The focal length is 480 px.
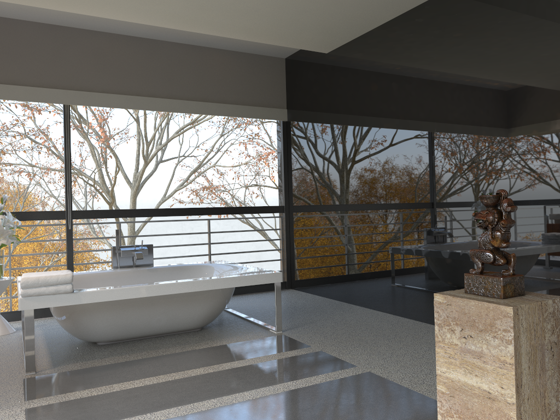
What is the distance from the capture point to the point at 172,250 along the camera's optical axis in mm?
7129

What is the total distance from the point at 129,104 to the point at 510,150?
3856mm

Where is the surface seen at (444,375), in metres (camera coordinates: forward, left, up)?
(1.77, -0.60, -0.62)

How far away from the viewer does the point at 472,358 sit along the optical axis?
166 cm

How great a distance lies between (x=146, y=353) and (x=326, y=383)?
1455 mm

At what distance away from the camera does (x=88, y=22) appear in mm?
4956

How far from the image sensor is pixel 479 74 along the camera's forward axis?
371 cm

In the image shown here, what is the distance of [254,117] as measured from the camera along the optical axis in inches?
239

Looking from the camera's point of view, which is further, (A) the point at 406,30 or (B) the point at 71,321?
(A) the point at 406,30

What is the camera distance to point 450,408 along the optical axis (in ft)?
5.72

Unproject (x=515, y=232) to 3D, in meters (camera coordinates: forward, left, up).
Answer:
(3.47, -1.68, -0.20)

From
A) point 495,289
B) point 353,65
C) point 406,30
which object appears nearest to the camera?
point 495,289

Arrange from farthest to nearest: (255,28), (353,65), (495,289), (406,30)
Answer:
(353,65) → (255,28) → (406,30) → (495,289)

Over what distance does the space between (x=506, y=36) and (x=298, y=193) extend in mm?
3129

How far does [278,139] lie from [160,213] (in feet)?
19.2

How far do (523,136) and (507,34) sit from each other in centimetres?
76

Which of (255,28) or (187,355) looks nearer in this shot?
(187,355)

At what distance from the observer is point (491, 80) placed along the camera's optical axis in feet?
11.9

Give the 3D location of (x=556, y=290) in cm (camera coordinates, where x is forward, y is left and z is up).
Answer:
(321, -183, -57)

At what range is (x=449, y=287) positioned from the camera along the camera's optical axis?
4.01 metres

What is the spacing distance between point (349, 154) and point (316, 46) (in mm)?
1229

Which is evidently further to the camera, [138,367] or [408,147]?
[408,147]

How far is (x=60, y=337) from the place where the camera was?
409cm
